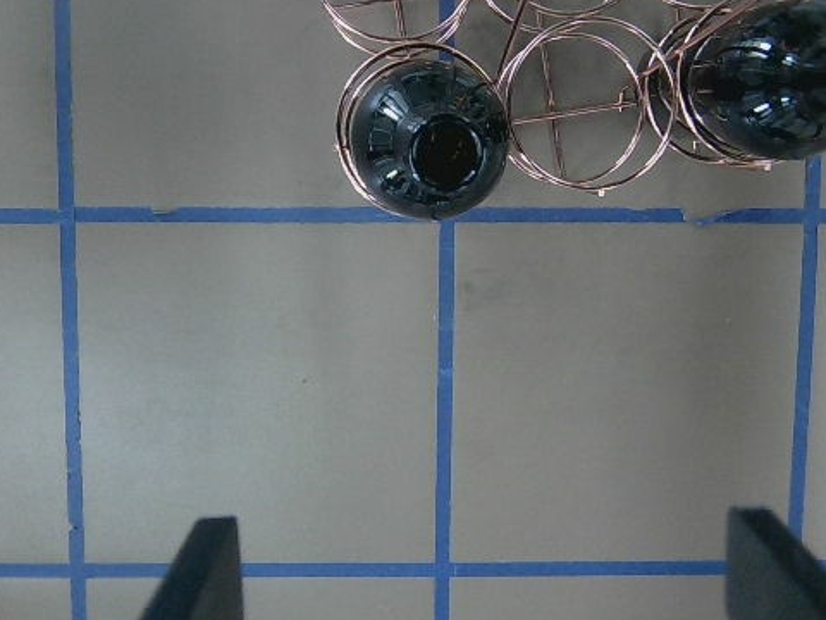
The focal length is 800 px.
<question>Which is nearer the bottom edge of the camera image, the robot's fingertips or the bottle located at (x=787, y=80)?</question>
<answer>the robot's fingertips</answer>
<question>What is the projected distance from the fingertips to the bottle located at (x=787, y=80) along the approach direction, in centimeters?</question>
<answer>18.2cm</answer>
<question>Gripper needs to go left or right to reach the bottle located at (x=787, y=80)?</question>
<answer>right</answer>
